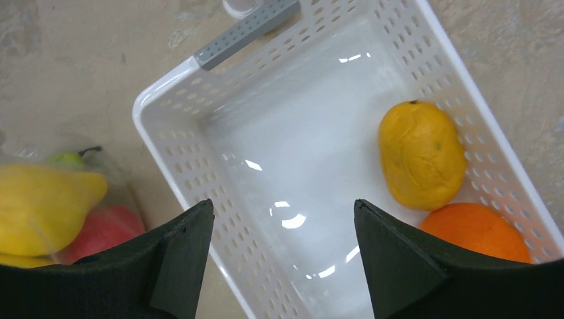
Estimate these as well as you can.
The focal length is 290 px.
(1) What are the coordinates, in inches, of the food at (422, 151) in a camera-centered frame with axes x right, y down, z forward?
Solution: (3.7, -0.3, 7.9)
(2) Give the vector from the gripper fingertips to the red apple in inches, in the camera frame with x right, y down, z forward.
Solution: (-6.0, 1.1, 4.0)
